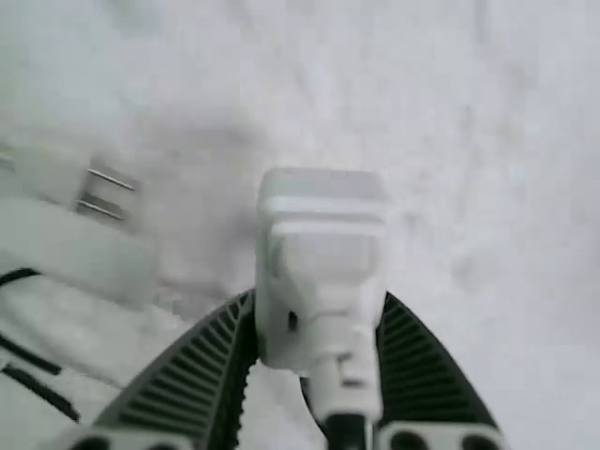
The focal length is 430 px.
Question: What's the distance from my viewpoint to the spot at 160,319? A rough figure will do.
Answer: 7 in

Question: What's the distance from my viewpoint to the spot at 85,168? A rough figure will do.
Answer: 5 in

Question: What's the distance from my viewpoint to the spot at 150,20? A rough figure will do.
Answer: 4 in

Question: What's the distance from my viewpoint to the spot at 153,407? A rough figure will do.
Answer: 3 in

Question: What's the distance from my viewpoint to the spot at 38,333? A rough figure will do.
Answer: 7 in

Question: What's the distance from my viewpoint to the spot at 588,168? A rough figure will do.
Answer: 6 in

